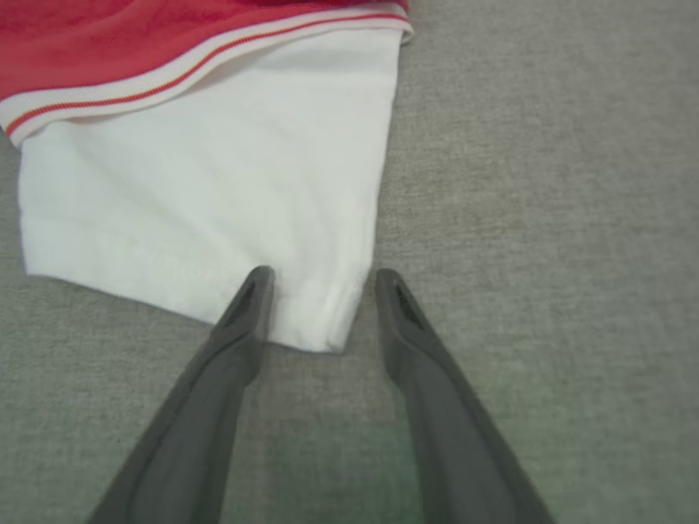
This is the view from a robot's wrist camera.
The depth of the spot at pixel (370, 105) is 120 millimetres.
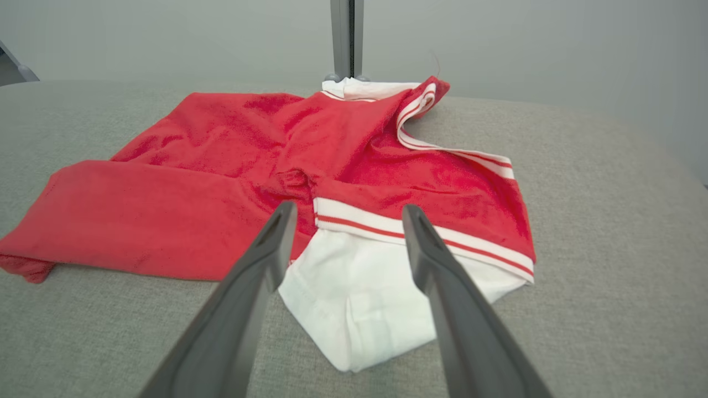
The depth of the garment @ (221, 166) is 227 millimetres.
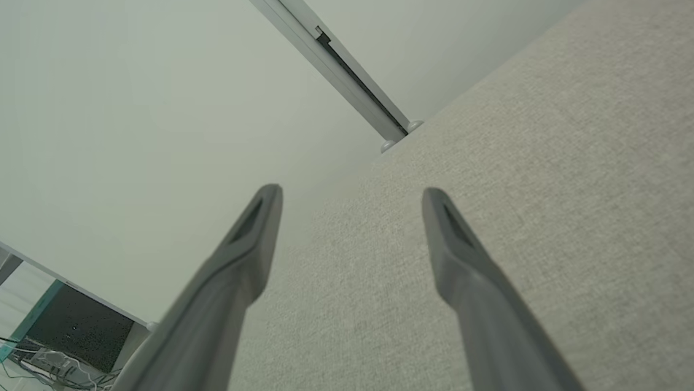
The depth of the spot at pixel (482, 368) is 68 millimetres.
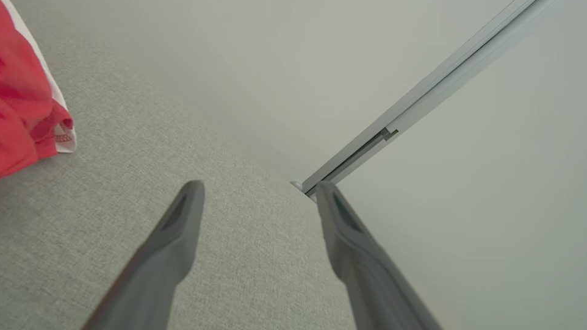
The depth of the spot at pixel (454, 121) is 700 millimetres.
